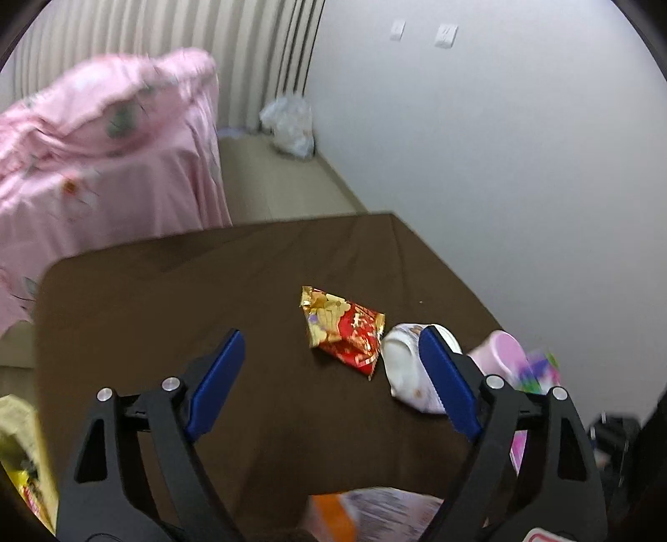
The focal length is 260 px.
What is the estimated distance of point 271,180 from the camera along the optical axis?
52.97 inches

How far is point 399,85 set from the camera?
83.5cm

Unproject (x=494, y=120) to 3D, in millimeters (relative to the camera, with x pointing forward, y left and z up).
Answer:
(537, -475, 423)

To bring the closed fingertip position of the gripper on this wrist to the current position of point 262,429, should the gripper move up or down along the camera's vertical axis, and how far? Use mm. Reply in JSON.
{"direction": "down", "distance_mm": 84}

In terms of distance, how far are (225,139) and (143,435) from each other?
199.2 centimetres

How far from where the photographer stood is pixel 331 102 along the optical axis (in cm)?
136.3

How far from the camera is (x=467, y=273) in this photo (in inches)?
30.24

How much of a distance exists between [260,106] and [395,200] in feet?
4.767

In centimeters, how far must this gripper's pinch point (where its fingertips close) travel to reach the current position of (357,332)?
9.2

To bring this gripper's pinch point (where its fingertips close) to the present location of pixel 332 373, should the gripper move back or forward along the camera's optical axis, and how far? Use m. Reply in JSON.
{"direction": "forward", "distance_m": 0.075}

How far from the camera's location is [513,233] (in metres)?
0.582

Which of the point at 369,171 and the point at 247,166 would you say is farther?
the point at 247,166

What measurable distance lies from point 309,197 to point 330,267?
107.6cm

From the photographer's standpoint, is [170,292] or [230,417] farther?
[170,292]

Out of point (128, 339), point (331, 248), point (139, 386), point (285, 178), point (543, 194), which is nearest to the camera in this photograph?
point (139, 386)

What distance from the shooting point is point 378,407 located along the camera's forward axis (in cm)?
19.3

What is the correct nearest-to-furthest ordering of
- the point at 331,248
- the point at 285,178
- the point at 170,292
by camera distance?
the point at 170,292 < the point at 331,248 < the point at 285,178

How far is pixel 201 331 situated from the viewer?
0.639 feet

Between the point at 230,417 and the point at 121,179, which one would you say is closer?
the point at 230,417

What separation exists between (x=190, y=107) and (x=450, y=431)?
56.8 cm

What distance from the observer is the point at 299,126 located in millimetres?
1477

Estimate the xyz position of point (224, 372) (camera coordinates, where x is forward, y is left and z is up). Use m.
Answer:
(0.086, 0.041, -0.041)

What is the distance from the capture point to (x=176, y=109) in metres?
0.276

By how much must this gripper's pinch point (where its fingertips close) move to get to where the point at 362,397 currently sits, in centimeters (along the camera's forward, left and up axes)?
(6.6, -2.8, -7.7)

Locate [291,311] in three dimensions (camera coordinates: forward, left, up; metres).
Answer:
(0.238, 0.037, -0.043)

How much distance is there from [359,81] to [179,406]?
4.717ft

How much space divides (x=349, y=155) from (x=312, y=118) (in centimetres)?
58.9
